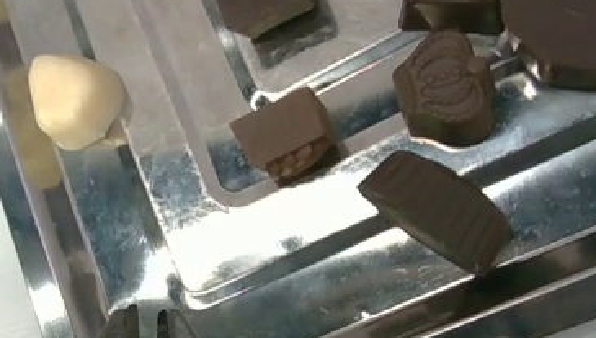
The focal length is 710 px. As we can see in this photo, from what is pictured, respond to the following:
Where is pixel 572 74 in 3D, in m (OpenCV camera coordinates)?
(0.062, -0.021, 0.183)

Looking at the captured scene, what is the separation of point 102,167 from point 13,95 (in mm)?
43

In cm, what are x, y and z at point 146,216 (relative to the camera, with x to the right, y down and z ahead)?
(-4.8, 1.5, 21.6)

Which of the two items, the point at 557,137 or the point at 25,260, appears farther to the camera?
the point at 25,260

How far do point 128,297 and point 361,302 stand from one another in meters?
0.071

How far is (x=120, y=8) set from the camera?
0.234m

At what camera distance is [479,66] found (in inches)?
7.27

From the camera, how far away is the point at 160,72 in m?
0.225

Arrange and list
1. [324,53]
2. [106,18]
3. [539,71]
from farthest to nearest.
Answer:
1. [106,18]
2. [324,53]
3. [539,71]

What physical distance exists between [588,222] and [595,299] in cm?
1.9

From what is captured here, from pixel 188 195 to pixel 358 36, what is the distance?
0.066 meters

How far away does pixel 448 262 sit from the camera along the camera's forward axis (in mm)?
192

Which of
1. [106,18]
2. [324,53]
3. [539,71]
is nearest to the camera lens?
[539,71]

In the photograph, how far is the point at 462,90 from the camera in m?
0.185

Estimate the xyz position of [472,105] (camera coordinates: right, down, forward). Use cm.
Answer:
(4.0, -1.5, 18.4)

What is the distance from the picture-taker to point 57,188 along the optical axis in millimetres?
225

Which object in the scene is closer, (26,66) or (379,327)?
(379,327)

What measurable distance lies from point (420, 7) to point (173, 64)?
0.076 m

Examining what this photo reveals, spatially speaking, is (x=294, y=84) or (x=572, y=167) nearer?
(x=572, y=167)

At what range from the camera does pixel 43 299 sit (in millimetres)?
210

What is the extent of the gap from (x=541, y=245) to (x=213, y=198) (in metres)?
0.088

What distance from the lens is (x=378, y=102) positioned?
0.205 meters

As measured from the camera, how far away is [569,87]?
7.57 inches
